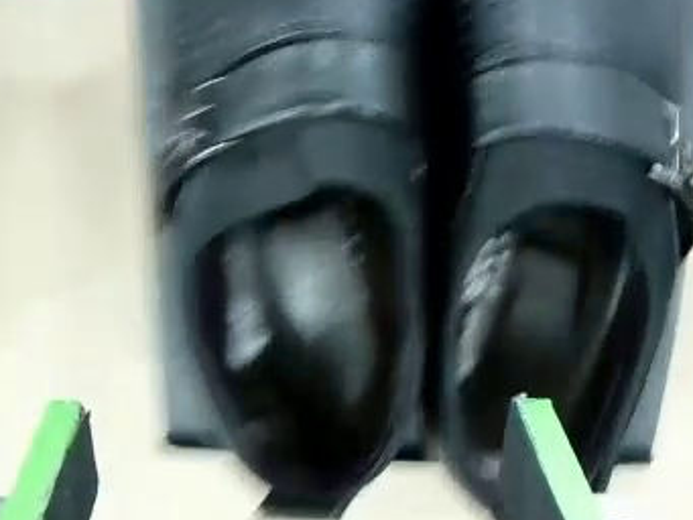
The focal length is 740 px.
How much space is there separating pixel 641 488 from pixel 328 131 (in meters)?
0.278

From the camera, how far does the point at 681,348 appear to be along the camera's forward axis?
1.133 ft

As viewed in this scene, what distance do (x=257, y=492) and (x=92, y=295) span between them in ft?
0.425

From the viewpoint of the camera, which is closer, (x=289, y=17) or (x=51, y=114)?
(x=289, y=17)

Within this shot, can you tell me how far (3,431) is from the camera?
1.188 ft

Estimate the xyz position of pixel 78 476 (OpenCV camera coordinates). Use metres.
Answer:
(-0.046, 0.039, 0.120)

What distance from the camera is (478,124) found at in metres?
0.182

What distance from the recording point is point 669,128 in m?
0.175

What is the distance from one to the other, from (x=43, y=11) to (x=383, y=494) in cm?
30.7

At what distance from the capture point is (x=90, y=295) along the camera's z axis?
35.7 cm

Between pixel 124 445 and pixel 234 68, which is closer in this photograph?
pixel 234 68

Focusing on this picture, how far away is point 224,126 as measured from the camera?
0.178 metres

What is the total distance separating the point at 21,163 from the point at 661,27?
309 millimetres

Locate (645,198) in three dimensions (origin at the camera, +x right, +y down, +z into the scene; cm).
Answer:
(7.4, -1.4, 17.2)

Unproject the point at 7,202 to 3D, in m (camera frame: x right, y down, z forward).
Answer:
(-0.177, -0.029, 0.357)

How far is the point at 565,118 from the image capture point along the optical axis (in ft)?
0.565

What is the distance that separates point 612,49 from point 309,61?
80 mm

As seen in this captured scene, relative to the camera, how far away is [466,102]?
0.187 metres

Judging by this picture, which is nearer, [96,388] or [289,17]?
[289,17]

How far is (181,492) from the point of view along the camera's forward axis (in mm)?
358

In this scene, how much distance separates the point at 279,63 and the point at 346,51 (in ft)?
0.055
